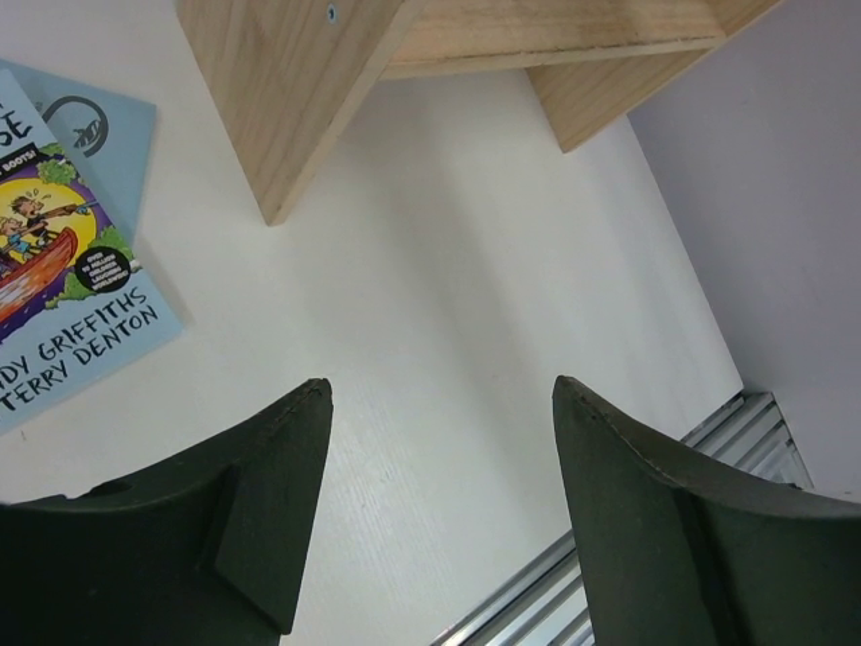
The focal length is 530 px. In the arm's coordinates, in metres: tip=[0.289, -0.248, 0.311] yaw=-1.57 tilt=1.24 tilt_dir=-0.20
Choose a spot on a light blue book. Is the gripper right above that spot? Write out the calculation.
Light blue book: at (82, 308)
Spot straight below the gripper: (250, 457)
Error right in the image ≈ -0.121 m
Error up in the image ≈ 0.087 m
Image right, in the arm's axes = (cos(yaw), sin(yaw)) = (cos(-1.57), sin(-1.57)) = (0.001, -1.000)
Image up, in the arm's axes = (-sin(yaw), cos(yaw)) = (1.000, 0.001)
Move = error right × image right + error up × image up = -0.121 × (0.001, -1.000) + 0.087 × (1.000, 0.001) = (0.087, 0.121) m
Target = tip + move = (0.289, -0.248) + (0.087, 0.121) = (0.376, -0.127) m
Length of the move = √(0.087² + 0.121²) = 0.149 m
Lined up (within 0.02 m)? 0.149 ≥ 0.02, so no
